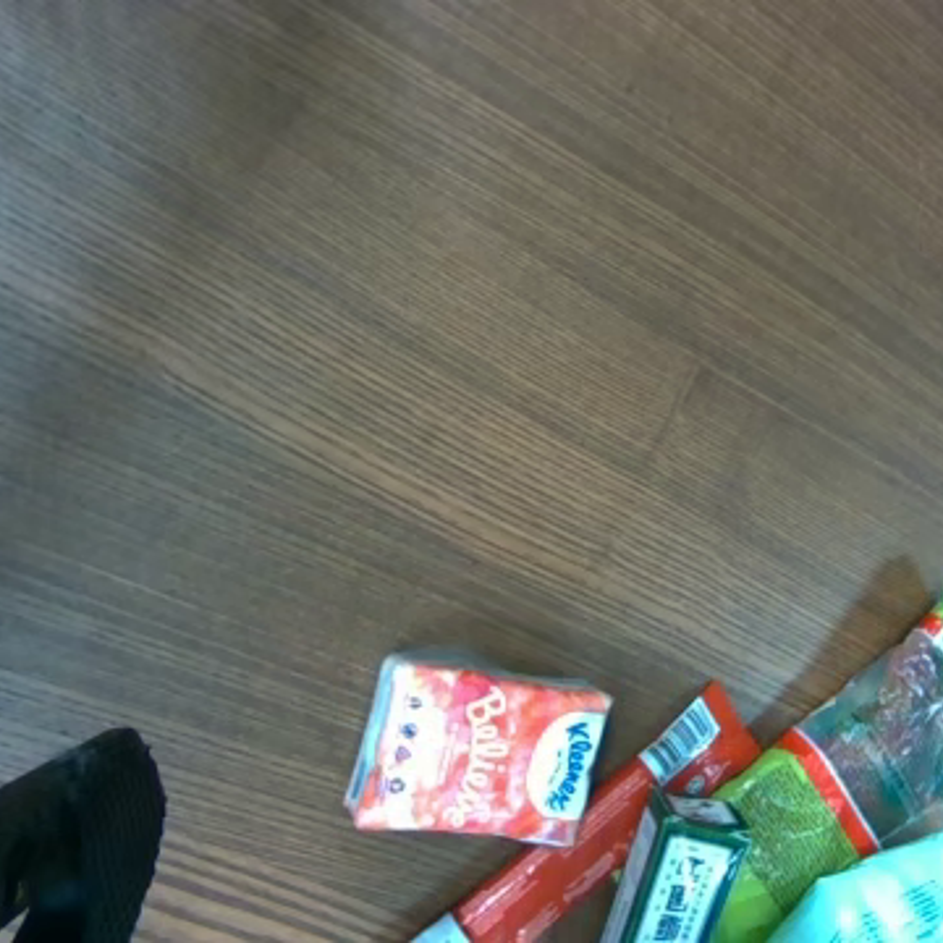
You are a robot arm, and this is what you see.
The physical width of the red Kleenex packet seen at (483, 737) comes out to 2.0 inches.
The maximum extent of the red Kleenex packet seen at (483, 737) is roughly 2.8 inches.
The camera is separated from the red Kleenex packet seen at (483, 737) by 10.3 inches.
